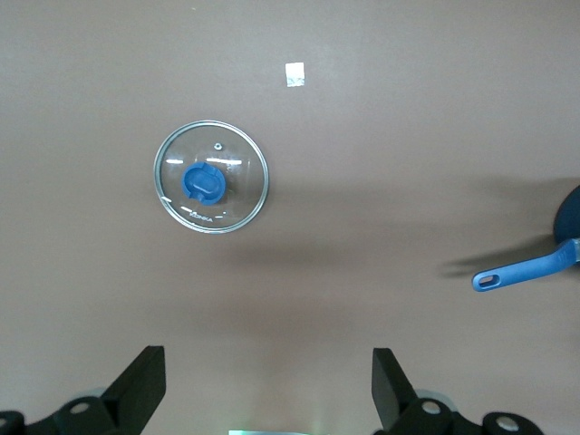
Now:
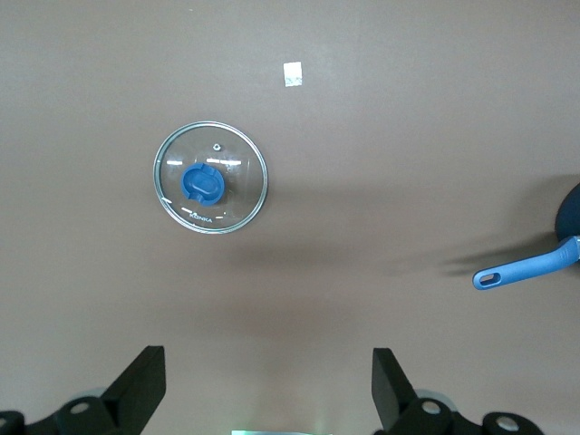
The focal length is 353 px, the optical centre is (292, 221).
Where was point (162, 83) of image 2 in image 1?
[164, 82]
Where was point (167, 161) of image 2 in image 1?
[167, 160]
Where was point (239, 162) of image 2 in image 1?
[240, 162]
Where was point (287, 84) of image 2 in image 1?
[289, 84]
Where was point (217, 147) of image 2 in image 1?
[219, 146]
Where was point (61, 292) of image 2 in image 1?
[59, 290]
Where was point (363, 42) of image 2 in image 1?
[366, 43]
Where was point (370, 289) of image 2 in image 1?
[369, 290]
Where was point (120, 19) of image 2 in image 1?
[122, 17]
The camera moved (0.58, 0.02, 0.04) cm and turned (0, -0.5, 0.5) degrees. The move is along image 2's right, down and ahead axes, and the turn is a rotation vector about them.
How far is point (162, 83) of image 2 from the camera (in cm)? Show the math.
In image 1: (164, 82)
Lens distortion: small
With the camera's turn undone = (164, 82) rotated by (0, 0.5, -0.5) degrees = (166, 84)
Disparity in x = 166 - 162 = 4 px, too small to triangulate
Depth by eye ≈ 49.9 cm
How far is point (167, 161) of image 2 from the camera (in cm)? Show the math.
In image 1: (167, 160)
Lens distortion: small
With the camera's turn undone = (167, 160) rotated by (0, 0.5, -0.5) degrees = (170, 161)
Disparity in x = 170 - 167 = 3 px, too small to triangulate
Depth by eye ≈ 52.6 cm
